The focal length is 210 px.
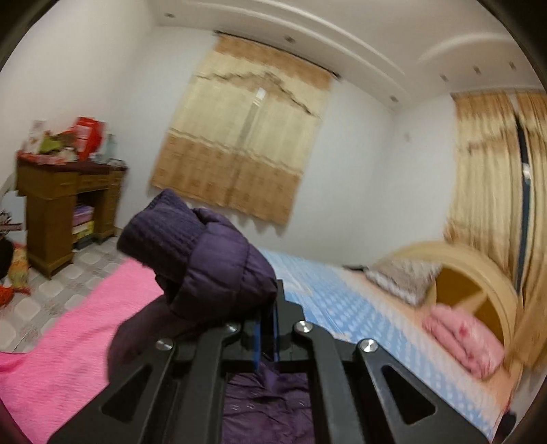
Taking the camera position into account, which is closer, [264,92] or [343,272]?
[343,272]

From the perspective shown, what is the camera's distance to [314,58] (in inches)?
69.33

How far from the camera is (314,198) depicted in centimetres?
221.3

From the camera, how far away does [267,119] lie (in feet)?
6.167

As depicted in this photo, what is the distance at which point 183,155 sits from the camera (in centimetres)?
181.5

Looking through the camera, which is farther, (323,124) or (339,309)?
(323,124)

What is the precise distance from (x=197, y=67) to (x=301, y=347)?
2497mm

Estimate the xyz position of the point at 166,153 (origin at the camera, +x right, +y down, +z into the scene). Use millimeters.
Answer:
(-980, -770, 1773)

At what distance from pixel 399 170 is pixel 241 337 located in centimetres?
254.0

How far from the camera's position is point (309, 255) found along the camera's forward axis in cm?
235.7

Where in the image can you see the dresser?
(57, 204)

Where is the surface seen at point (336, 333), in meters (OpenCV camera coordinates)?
(0.207, 0.297, 0.540)

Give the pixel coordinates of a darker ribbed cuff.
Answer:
[160, 225]

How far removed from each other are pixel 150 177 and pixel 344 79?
251.0 centimetres

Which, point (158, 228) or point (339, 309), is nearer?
point (158, 228)

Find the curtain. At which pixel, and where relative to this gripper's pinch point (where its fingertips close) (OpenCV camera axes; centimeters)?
[239,136], offset (-27.0, -97.4, 174.5)

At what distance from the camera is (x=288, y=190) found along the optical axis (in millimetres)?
2099

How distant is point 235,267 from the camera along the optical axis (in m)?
0.083

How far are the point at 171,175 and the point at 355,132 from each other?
6.845 feet

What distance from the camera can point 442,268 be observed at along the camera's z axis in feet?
3.869
